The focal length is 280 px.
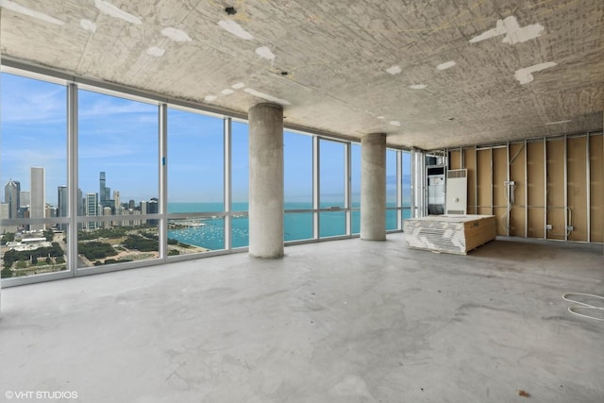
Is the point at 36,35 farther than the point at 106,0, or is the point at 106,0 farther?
the point at 36,35

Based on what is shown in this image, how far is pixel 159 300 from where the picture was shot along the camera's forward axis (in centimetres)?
352

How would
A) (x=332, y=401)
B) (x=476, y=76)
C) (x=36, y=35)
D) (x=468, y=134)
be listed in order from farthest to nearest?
(x=468, y=134) > (x=476, y=76) > (x=36, y=35) > (x=332, y=401)

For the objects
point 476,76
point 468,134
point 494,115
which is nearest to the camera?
point 476,76

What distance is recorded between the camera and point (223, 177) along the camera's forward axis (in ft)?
21.9

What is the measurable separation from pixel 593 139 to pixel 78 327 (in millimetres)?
12688

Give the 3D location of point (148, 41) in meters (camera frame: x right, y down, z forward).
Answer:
(-2.00, -2.08, 3.68)

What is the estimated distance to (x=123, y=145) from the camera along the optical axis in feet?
20.2

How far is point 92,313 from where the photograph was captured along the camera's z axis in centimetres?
310

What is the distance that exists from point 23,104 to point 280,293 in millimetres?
5052

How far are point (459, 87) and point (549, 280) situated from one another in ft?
11.6

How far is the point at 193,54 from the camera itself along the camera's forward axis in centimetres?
400

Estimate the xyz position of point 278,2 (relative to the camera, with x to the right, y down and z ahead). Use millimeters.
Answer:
(-238, -2050, 2904)

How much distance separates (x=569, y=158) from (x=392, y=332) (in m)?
10.1

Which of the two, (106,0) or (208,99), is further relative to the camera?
(208,99)

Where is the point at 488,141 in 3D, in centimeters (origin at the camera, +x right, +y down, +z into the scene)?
(649, -210, 983)

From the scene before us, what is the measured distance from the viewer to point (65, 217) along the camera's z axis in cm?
463

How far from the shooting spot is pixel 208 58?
4094 mm

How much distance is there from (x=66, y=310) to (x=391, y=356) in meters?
3.52

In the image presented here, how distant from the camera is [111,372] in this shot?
6.59 ft

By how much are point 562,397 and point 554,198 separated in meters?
9.84

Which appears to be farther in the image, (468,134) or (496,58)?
(468,134)

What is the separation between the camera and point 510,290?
392 centimetres
